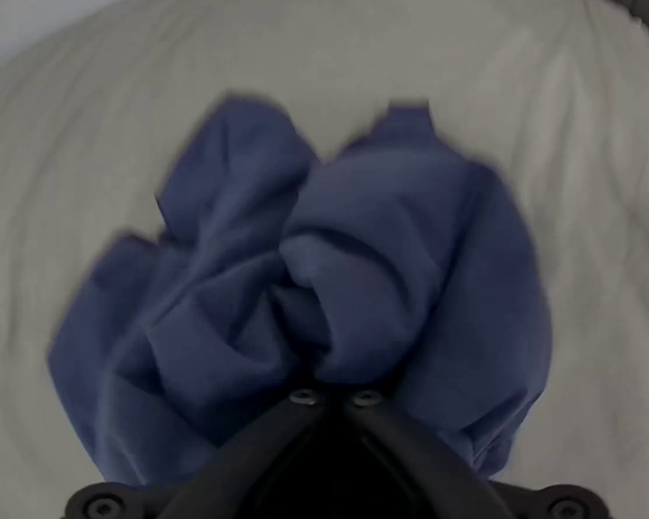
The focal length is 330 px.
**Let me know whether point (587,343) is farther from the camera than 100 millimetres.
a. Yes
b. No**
a.

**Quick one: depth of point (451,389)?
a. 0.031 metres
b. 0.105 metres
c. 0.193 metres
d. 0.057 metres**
b.

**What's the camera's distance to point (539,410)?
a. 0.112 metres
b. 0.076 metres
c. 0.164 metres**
c.

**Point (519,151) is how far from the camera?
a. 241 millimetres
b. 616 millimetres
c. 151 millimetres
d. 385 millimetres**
a.

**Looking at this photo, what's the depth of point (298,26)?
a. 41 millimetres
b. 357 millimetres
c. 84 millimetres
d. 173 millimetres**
b.

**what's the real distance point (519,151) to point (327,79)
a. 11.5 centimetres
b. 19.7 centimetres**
b.

